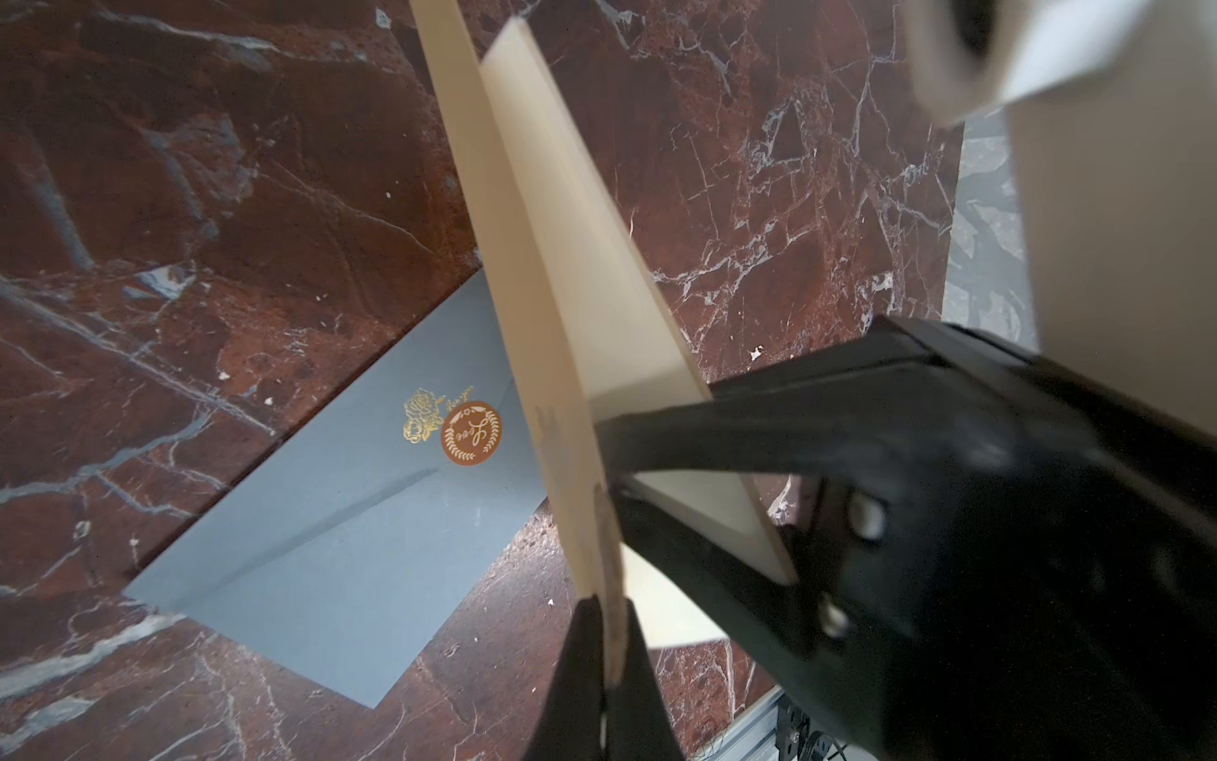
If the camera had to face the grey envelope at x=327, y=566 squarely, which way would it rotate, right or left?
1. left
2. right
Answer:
1
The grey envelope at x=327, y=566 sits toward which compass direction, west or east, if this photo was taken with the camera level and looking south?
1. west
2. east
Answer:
2
